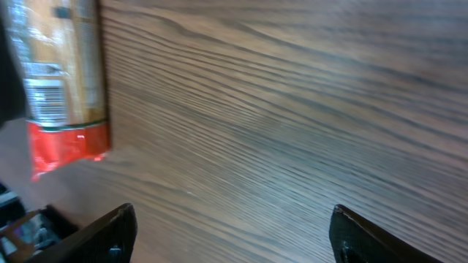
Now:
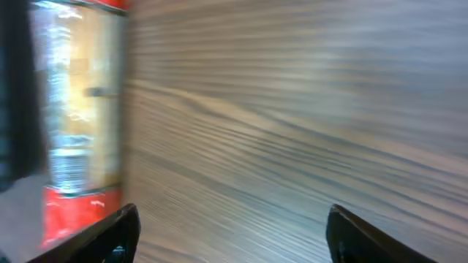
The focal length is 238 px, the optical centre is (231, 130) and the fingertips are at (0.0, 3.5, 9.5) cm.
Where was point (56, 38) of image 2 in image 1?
out of view
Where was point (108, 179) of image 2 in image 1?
[91, 114]
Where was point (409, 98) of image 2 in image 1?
out of view
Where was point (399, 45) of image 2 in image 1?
out of view
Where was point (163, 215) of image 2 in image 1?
[149, 151]
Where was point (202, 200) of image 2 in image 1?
[189, 135]
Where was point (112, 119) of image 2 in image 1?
[87, 47]
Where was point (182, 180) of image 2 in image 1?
[167, 115]
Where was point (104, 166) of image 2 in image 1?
[84, 100]
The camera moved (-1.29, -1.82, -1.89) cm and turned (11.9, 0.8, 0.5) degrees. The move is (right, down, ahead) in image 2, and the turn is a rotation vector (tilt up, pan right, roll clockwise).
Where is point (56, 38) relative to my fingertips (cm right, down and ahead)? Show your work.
Same point in image 1: out of view, so can't triangulate
Estimated depth ≈ 21.0 cm
Right of the camera ≈ -15.7 cm
Down from the camera ≈ -8.2 cm
Offset = (right, down, depth) − fingertips = (-15.7, -8.2, 21.0) − (0.0, 3.5, 9.5) = (-15.7, -11.7, 11.5) cm
Between the fingers? no
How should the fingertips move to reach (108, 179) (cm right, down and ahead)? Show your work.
Same point in image 1: (91, 114)
Lens distortion: small
Corrected for the turn = (91, 114) rotated by (-11.9, -0.8, -0.5) degrees = (85, 165)
Parallax in x = 85 − 108 = -23 px
Pixels from centre = 85 − 231 = -146 px
Depth = (focal length × move right − pixels from centre × move ahead) / parallax = (238 × (-1.29) − (-146) × (-1.89)) / (-23) = (-307.02 − 275.94) / (-23) = -582.96 / (-23) = 25.3 cm
Right of the camera ≈ -13.2 cm
Down from the camera ≈ 5.3 cm
Offset = (right, down, depth) − fingertips = (-13.2, 5.3, 25.3) − (0.0, 3.5, 9.5) = (-13.2, 1.8, 15.8) cm
Between the fingers? no
